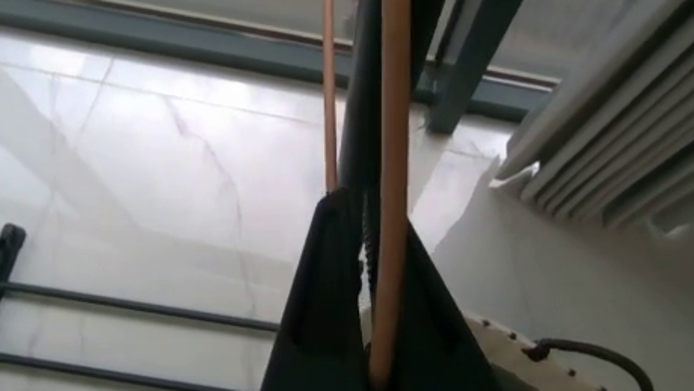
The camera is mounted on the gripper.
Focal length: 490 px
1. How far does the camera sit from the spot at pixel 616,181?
roughly 104.8 centimetres
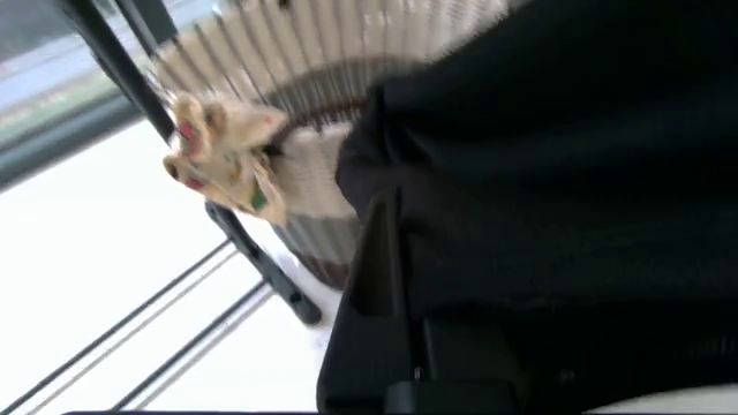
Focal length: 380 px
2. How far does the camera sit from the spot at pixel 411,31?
roughly 64.7 centimetres
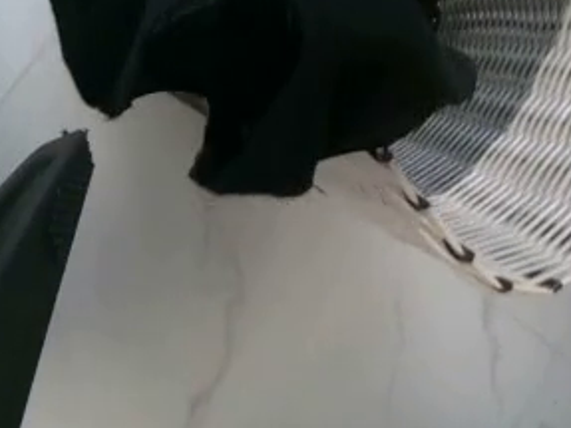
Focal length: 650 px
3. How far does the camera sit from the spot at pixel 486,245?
roughly 39.3 centimetres
